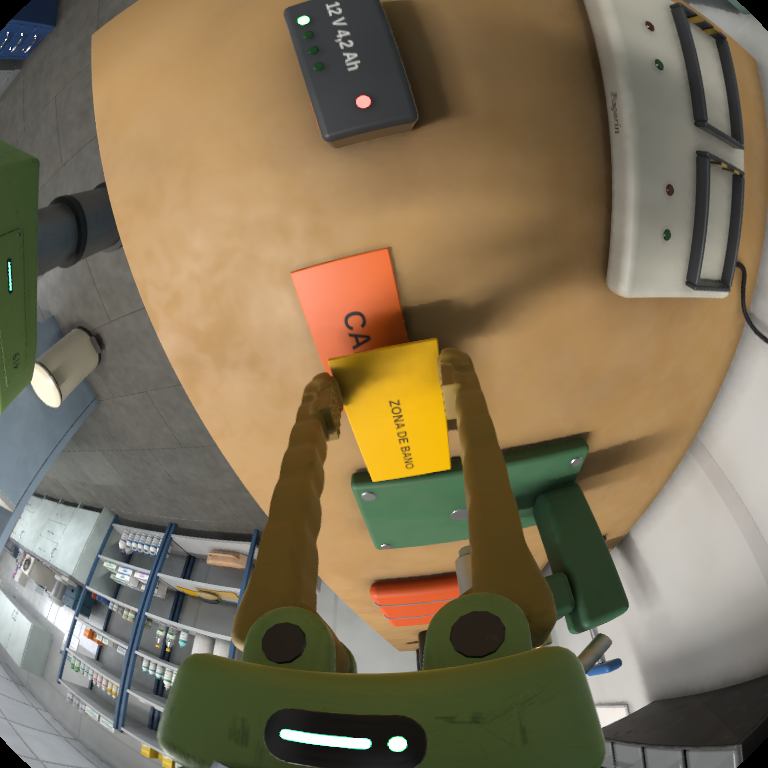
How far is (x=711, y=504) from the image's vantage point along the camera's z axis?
0.246 m

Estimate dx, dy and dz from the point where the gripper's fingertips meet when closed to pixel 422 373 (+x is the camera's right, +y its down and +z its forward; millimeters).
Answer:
(19, -5, 0)

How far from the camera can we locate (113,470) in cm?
172.1

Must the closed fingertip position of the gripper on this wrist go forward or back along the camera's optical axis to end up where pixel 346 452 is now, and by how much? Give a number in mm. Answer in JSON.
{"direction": "forward", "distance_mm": 92}

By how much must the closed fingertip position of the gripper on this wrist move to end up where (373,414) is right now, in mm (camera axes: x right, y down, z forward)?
(-9, 19, 17)

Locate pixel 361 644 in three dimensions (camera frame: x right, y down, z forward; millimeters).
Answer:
(-151, 1751, 1602)

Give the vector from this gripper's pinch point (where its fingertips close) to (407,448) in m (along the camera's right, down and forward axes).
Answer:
(0.013, 0.044, 0.036)

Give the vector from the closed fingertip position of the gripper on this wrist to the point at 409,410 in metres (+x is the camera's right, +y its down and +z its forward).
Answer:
(0.013, 0.017, 0.016)

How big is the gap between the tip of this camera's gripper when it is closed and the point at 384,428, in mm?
37

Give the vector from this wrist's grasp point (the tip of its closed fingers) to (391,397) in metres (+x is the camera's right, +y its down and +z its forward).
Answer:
(0.002, 0.009, 0.009)

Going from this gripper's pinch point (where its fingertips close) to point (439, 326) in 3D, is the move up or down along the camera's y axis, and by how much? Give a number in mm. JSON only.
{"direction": "up", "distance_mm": 36}

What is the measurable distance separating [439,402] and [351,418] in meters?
0.054

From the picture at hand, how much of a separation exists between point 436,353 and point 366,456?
0.296 ft

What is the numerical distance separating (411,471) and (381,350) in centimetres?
10.3

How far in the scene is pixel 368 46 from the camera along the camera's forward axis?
0.080 m

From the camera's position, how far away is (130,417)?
1403mm

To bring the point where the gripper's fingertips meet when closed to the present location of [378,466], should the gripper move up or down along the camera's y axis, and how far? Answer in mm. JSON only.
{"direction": "down", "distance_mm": 60}

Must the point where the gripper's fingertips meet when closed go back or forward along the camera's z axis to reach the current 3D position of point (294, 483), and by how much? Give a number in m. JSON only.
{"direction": "back", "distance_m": 0.080}

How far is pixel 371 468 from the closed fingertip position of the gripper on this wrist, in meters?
0.078

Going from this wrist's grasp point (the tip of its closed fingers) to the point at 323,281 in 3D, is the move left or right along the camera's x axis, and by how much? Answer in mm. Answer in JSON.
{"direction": "left", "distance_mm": 38}
